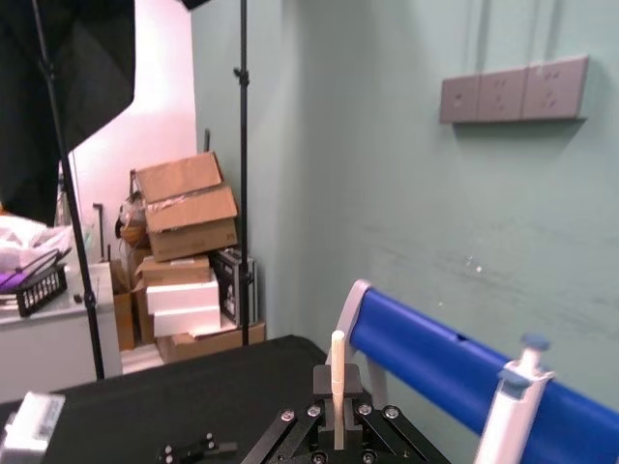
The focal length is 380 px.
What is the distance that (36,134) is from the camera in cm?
92.9

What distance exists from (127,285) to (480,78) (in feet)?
7.20

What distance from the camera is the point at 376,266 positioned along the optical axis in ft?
3.46

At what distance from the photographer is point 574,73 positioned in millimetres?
557

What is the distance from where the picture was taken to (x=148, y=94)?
7.653 feet

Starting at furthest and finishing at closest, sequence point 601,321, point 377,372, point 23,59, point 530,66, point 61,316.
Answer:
1. point 61,316
2. point 23,59
3. point 530,66
4. point 601,321
5. point 377,372

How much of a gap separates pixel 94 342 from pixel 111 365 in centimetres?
17.0

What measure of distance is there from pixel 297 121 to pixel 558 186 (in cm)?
92.0

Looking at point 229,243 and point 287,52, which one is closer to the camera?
point 287,52

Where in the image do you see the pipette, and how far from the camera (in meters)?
(513,405), 0.266 meters

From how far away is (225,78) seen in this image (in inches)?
76.75

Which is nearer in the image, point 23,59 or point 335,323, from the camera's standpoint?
point 23,59

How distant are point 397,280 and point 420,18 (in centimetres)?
61.8

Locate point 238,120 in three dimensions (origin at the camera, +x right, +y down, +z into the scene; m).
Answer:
(-0.367, -0.579, 1.865)

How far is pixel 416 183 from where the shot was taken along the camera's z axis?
89.8 cm

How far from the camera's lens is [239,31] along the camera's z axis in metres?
1.75

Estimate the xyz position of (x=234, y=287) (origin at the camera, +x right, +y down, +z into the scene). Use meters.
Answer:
(-0.350, 0.220, 1.693)

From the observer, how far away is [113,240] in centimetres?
237.7
